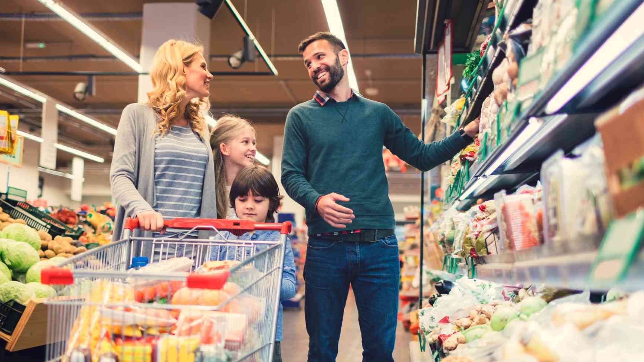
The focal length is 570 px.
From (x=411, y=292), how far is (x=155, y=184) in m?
5.25

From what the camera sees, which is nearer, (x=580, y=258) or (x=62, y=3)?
(x=580, y=258)

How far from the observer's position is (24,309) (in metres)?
3.10

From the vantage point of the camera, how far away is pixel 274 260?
71.2 inches

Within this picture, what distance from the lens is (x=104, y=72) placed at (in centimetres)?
862

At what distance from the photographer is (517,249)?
4.67ft

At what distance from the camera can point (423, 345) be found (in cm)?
319

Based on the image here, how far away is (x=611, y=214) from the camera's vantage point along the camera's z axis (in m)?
0.82

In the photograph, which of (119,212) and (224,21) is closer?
(119,212)

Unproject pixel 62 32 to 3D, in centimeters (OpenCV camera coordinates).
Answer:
(-435, -250, 959)

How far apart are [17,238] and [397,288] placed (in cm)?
294

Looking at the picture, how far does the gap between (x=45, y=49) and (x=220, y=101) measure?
443 cm

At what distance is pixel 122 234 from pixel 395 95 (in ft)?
38.9

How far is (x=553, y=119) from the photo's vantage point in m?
1.36

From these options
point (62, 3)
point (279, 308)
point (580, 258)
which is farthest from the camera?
point (62, 3)

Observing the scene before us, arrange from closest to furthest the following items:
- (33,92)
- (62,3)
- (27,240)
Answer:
(27,240) → (62,3) → (33,92)

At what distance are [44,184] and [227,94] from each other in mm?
13504

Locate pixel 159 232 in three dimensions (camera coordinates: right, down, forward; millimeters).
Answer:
(-595, 190, 2092)

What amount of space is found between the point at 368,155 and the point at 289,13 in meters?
6.45

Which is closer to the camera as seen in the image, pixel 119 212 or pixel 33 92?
pixel 119 212

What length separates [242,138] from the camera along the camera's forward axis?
2870 millimetres

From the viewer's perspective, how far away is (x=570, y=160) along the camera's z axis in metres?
1.01

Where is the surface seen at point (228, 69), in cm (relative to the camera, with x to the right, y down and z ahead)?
(-184, -220, 1123)
